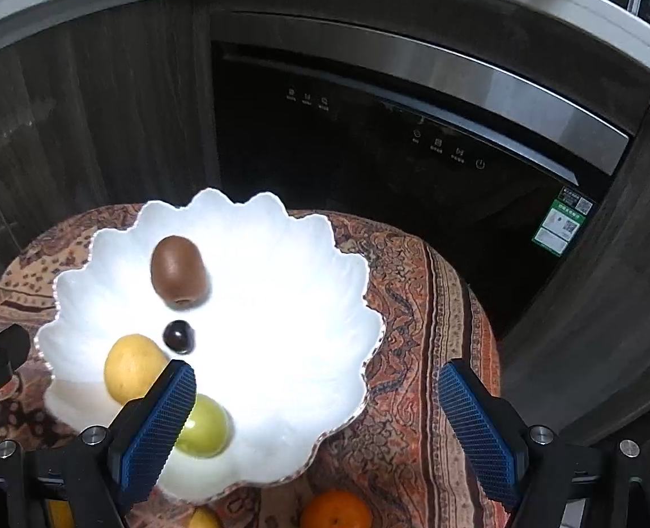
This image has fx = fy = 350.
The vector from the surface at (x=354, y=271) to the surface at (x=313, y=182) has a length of 28 centimeters.
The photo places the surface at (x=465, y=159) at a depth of 37 centimeters.
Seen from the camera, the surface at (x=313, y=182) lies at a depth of 54 centimeters.
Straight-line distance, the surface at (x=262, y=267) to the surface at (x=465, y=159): 26 centimeters.
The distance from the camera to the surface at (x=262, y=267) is 34 centimeters.
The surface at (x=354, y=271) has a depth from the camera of 30 centimeters.
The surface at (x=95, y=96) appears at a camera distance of 39 centimeters.
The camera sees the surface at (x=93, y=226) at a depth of 39 centimeters.
